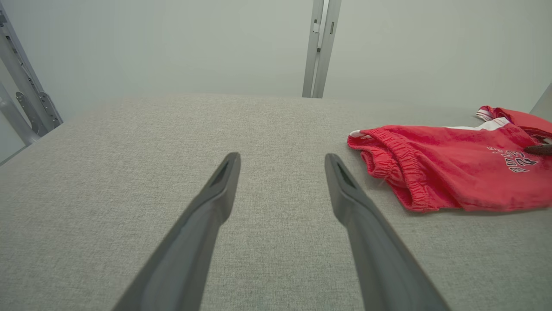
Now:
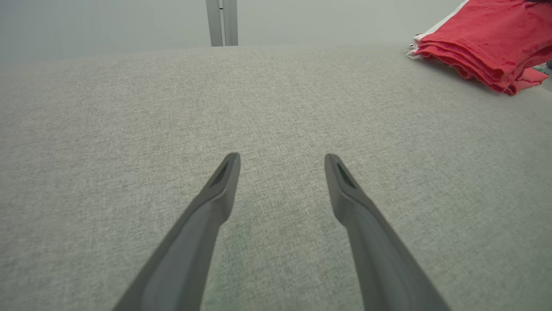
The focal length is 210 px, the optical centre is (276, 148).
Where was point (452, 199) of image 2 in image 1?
[467, 224]
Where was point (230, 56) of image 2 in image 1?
[324, 107]
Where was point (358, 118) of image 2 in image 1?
hidden
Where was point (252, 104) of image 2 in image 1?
[339, 141]
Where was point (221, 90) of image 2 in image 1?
[319, 130]
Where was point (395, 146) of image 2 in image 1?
hidden
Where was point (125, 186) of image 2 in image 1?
[273, 169]
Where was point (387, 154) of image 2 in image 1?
hidden
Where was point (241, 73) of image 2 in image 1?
[332, 120]
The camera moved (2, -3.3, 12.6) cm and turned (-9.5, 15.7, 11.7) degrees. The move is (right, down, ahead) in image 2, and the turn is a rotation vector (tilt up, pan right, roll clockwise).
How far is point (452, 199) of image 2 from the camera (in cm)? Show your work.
Same point in image 1: (467, 224)
Lens distortion: too large to triangulate
Estimated depth ≈ 14.7 cm
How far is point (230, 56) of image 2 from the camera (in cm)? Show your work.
Same point in image 1: (324, 107)
Lens distortion: small
Corrected for the turn = (324, 107) rotated by (9.5, -15.7, -11.7) degrees = (254, 67)
Parallax in x = 254 - 230 = 24 px
Pixels from centre = 254 - 276 = -22 px
Depth = (focal length · move right - pixels from centre · move ahead) / parallax = (210 · 2 - (-22) · 12.6) / 24 = (420 - (-277.2)) / 24 = 697.2 / 24 = 29.1 cm
